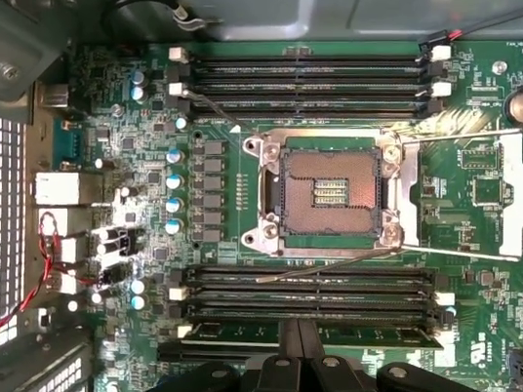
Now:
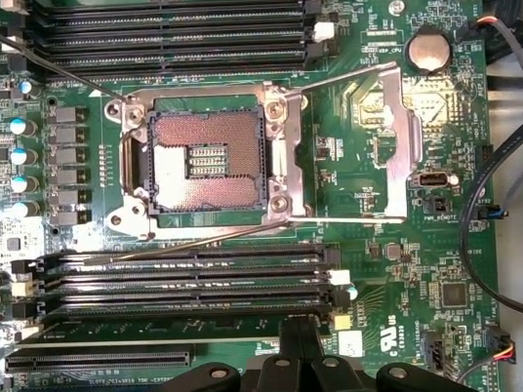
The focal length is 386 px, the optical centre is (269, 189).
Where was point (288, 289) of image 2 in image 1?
[394, 305]
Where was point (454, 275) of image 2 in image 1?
out of view
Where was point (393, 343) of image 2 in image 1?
[482, 357]
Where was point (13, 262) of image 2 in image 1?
[170, 271]
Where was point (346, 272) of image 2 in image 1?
[452, 295]
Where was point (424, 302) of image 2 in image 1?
[511, 323]
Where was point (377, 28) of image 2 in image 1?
[481, 84]
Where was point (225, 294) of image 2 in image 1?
[341, 307]
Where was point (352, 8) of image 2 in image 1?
[460, 66]
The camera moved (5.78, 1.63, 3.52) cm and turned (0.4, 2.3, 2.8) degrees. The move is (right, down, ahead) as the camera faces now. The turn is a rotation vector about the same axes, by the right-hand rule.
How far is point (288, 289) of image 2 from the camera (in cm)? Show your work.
Same point in image 1: (394, 305)
Lens distortion: small
With the camera's turn undone = (394, 305) rotated by (-0.4, -2.3, -2.8) degrees = (383, 301)
Parallax in x = 383 - 288 = 95 px
Pixels from centre = 383 - 269 = 114 px
Depth = (focal length · move right - pixels from centre · move ahead) / parallax = (386 · 5.78 - 114 · 3.52) / 95 = (2231.08 - 401.28) / 95 = 1829.8 / 95 = 19.3 cm
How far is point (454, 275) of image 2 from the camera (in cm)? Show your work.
Same point in image 1: out of view, so can't triangulate
Depth by eye ≈ 19.2 cm
